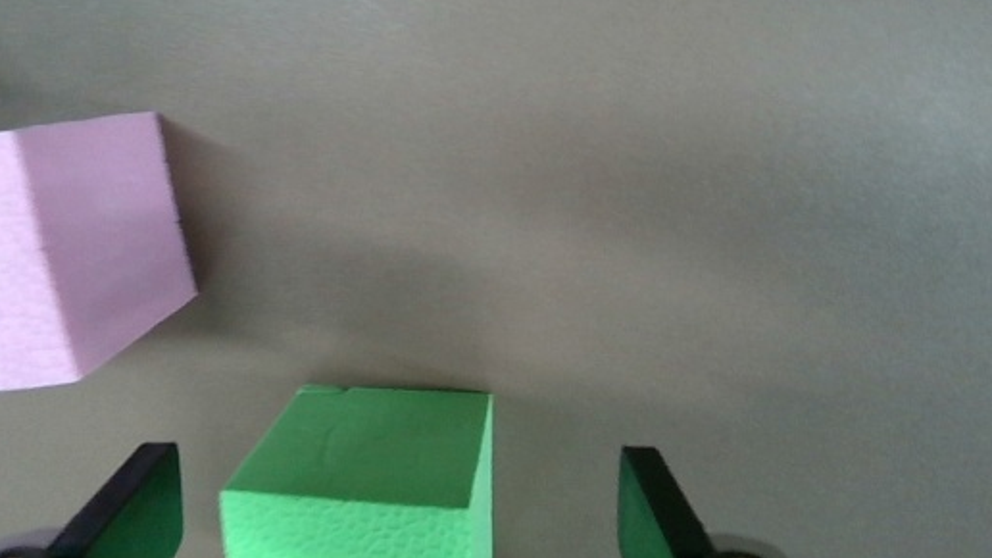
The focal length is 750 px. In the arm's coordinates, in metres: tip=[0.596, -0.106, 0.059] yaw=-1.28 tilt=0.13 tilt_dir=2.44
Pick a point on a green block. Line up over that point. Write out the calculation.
Green block: pixel (366, 526)
Where the gripper would land: (436, 376)
Error right in the picture ~ -0.009 m
Error up in the picture ~ -0.013 m
Picture right, in the arm's axes = (cos(yaw), sin(yaw)) = (cos(-1.28), sin(-1.28)) = (0.287, -0.958)
Picture up, in the arm's axes = (-sin(yaw), cos(yaw)) = (0.958, 0.287)
Move = error right * picture right + error up * picture up = -0.009 * (0.287, -0.958) + (-0.013) * (0.958, 0.287) = (-0.015, 0.005) m
Goal = tip + move = (0.596, -0.106) + (-0.015, 0.005) = (0.581, -0.101) m
Length of the move = sqrt((-0.015)**2 + 0.005**2) = 0.016 m
Already lined up (within 0.02 m)? 0.016 < 0.02, so yes
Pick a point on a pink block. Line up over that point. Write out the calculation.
Pink block: pixel (8, 256)
Where the gripper would land: (436, 376)
Error right in the picture ~ -0.089 m
Error up in the picture ~ 0.051 m
Picture right, in the arm's axes = (cos(yaw), sin(yaw)) = (cos(-1.28), sin(-1.28)) = (0.287, -0.958)
Picture up, in the arm's axes = (-sin(yaw), cos(yaw)) = (0.958, 0.287)
Move = error right * picture right + error up * picture up = -0.089 * (0.287, -0.958) + 0.051 * (0.958, 0.287) = (0.023, 0.100) m
Goal = tip + move = (0.596, -0.106) + (0.023, 0.100) = (0.619, -0.006) m
Length of the move = sqrt(0.023**2 + 0.100**2) = 0.103 m
Already lined up (within 0.02 m)? 0.103 >= 0.02, so no
